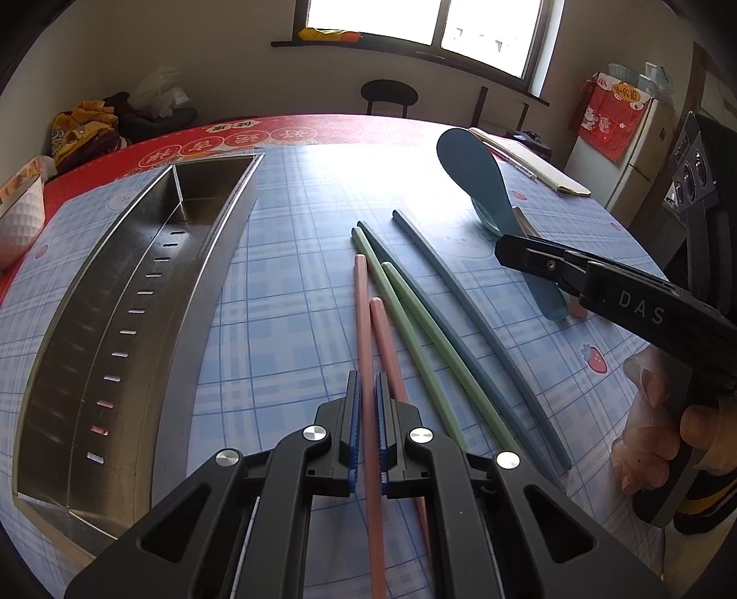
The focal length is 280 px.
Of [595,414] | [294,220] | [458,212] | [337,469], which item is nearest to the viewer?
[337,469]

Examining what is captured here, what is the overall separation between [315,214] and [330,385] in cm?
14.6

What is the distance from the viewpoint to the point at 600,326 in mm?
184

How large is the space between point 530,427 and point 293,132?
0.461 m

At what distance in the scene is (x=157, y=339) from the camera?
0.128 m

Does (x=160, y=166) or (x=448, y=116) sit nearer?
(x=160, y=166)

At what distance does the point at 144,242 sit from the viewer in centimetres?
16.6

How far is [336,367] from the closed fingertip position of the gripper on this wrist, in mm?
17

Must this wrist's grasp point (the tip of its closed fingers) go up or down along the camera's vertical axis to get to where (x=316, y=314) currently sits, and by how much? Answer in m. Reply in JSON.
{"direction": "up", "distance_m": 0.031}

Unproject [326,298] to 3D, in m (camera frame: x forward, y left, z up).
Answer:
(0.164, 0.023, 0.005)

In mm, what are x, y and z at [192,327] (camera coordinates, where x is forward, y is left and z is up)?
(109, 77, -9)

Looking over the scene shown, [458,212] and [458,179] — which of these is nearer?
[458,179]

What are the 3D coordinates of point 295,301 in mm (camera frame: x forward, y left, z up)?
(160, 40, 3)

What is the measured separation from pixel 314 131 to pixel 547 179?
0.400 metres

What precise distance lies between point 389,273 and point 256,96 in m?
1.184

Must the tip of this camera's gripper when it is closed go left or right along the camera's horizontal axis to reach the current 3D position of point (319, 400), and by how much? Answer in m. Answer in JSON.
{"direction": "left", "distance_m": 0.021}

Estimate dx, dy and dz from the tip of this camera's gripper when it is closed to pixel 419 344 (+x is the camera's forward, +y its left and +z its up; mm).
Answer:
(15, -28, 15)

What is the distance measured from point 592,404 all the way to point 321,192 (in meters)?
0.278

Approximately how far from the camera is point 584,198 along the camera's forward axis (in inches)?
16.22

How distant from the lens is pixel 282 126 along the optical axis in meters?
0.391

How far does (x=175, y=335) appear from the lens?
3.57 inches

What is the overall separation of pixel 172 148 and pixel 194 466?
460 mm

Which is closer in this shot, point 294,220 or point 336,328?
point 336,328

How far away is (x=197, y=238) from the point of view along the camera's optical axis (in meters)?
0.185

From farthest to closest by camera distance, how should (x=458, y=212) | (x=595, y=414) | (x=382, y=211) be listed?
(x=458, y=212)
(x=382, y=211)
(x=595, y=414)

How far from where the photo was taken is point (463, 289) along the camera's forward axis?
17.8 cm

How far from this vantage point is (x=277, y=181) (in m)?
0.252
